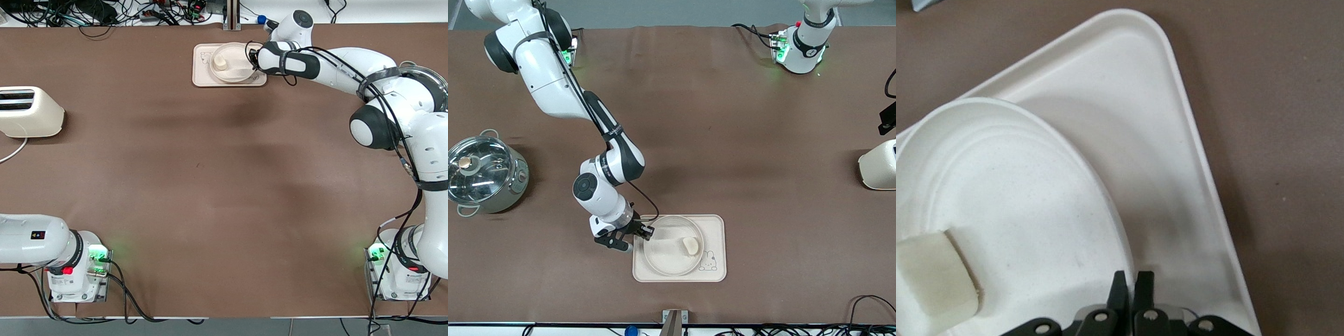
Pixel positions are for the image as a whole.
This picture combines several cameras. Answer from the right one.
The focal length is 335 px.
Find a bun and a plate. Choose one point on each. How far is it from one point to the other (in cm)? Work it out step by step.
Bun: at (927, 297), depth ≈ 18.7 cm
Plate: at (1025, 201), depth ≈ 19.4 cm
Gap across the image ≈ 7.5 cm
Depth gap = 19.4 − 18.7 = 0.7 cm
Straight-line distance = √(gap across the image² + depth gap²) = √(7.5² + 0.7²) = 7.5 cm
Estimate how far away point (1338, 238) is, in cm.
13.9
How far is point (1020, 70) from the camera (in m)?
0.197
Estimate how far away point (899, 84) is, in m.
0.260
